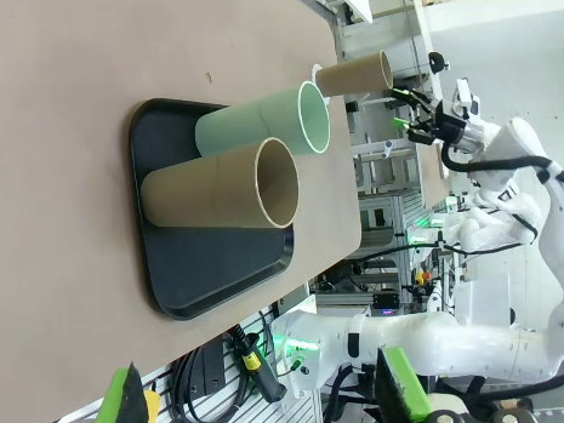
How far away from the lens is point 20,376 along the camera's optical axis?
0.316 m

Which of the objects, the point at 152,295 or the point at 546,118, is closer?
the point at 152,295

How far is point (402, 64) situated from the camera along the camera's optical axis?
432.4cm

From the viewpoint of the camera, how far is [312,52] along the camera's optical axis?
0.947 metres

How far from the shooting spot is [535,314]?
16.418 ft

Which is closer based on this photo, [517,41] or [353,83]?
[353,83]

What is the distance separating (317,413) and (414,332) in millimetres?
472

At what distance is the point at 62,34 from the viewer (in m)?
0.381

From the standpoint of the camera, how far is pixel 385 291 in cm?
252.9

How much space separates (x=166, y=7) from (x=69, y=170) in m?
0.274

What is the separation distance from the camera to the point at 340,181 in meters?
1.014

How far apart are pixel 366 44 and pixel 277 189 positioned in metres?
3.859

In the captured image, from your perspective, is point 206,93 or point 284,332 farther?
point 284,332

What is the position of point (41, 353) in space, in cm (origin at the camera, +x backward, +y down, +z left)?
(-34.1, 13.1, 21.4)

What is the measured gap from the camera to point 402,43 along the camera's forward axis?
12.273 feet

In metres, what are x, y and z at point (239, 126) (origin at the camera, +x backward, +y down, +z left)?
(-0.516, -0.101, 0.050)

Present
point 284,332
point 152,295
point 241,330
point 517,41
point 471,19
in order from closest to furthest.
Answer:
point 152,295 → point 241,330 → point 284,332 → point 471,19 → point 517,41

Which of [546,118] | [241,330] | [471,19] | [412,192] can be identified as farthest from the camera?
[546,118]

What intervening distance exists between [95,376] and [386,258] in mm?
2426

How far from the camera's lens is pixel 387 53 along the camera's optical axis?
3.992m

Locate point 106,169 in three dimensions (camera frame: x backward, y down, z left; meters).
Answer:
(-0.430, -0.044, 0.182)

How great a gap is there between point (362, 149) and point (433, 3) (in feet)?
8.430

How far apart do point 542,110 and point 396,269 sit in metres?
3.379
